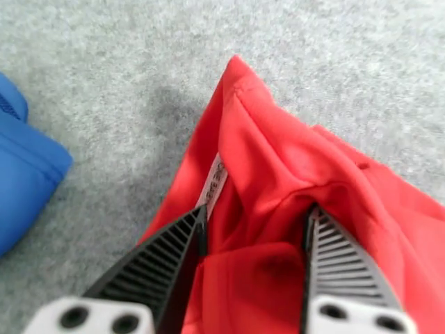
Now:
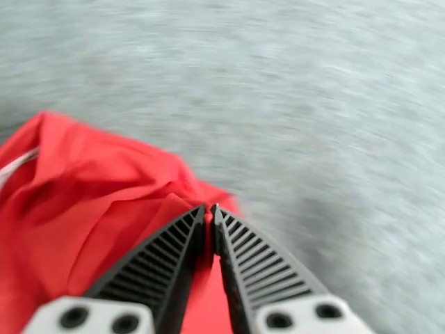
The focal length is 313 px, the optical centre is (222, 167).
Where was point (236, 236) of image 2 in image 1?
on the gripper
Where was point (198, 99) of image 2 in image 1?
[431, 124]
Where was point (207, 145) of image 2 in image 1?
[444, 173]
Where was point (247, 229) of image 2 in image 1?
on the gripper
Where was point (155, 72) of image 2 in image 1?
[386, 89]
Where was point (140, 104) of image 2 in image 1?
[371, 117]
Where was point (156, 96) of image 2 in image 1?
[387, 112]
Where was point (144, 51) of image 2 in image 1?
[375, 69]
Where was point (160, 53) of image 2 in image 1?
[391, 73]
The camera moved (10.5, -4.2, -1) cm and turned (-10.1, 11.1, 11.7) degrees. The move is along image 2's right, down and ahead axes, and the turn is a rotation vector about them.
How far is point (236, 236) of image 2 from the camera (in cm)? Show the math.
In image 1: it moves with the camera, so can't triangulate
Estimated depth ≈ 10.7 cm
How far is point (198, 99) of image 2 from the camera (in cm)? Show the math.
In image 1: (431, 124)
Lens distortion: small
Corrected for the turn = (431, 124) rotated by (10.1, -11.1, -11.7) degrees = (343, 39)
Shift in x = 343 − 198 = 145 px
Pixels from centre = 343 − 222 = 121 px
Depth = (focal length × move right − pixels from centre × move ahead) ÷ shift = (313 × 10.5 − 121 × (-1)) ÷ 145 = (3286.5 − (-121)) ÷ 145 = 3407.5 ÷ 145 = 23.5 cm
